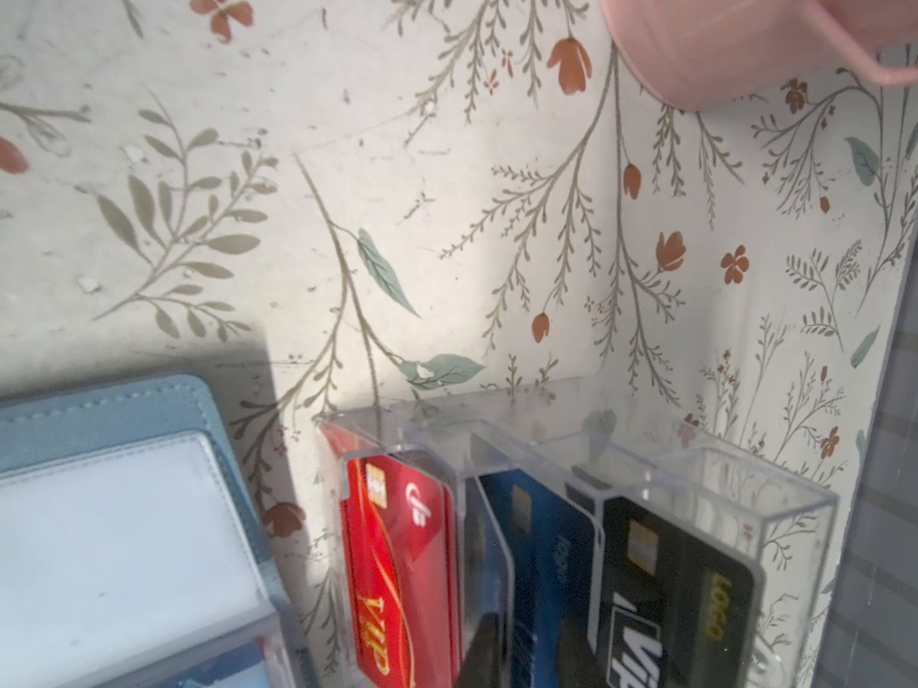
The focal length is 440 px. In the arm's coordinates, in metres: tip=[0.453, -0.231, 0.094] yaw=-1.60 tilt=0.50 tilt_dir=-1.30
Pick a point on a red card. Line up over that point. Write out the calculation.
Red card: at (396, 510)
Going straight down, the gripper lands at: (421, 473)
Offset right in the picture ≈ -0.016 m
Offset up in the picture ≈ 0.015 m (measured parallel to the ground, though from here the point appears below the landing spot)
Picture right, in the arm's axes = (cos(yaw), sin(yaw)) = (cos(-1.60), sin(-1.60)) = (-0.029, -1.000)
Picture up, in the arm's axes = (-sin(yaw), cos(yaw)) = (1.000, -0.029)
Move = offset right × picture right + offset up × picture up = -0.016 × (-0.029, -1.000) + 0.015 × (1.000, -0.029) = (0.015, 0.016) m
Goal = tip + move = (0.453, -0.231) + (0.015, 0.016) = (0.468, -0.215) m
Length of the move = √(0.015² + 0.016²) = 0.022 m
Lined up before the move (within 0.02 m)? 0.022 ≥ 0.02, so no
